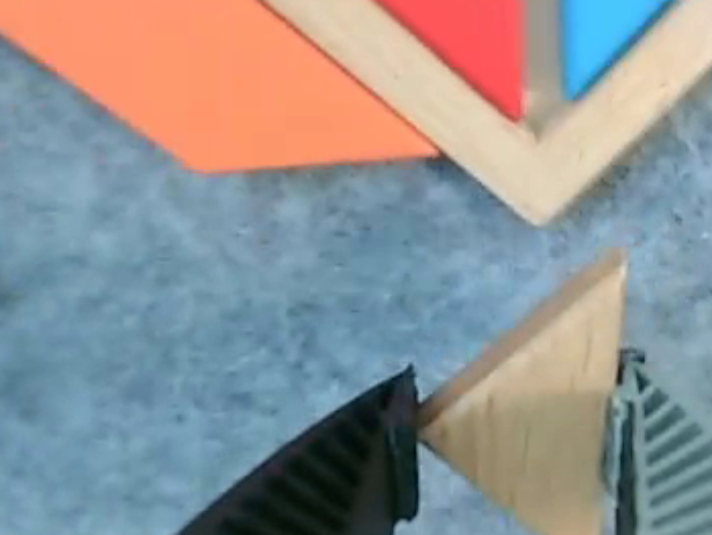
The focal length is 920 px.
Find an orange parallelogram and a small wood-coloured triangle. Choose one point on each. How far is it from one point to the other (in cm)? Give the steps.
Orange parallelogram: pixel (156, 31), depth ≈ 11.8 cm
Small wood-coloured triangle: pixel (535, 427), depth ≈ 12.4 cm
Difference across the image ≈ 7.1 cm
Depth difference = 12.4 - 11.8 = 0.6 cm
Distance = sqrt(difference across the image^2 + depth difference^2) = sqrt(7.1^2 + 0.6^2) = 7.1 cm
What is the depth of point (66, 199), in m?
0.136
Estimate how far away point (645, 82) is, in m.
0.122
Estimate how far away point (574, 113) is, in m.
0.124
